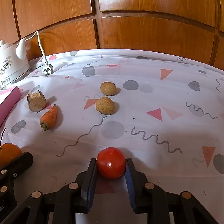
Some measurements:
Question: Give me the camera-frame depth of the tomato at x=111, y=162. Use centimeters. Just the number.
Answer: 10.8

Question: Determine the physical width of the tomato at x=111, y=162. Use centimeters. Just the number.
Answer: 2.6

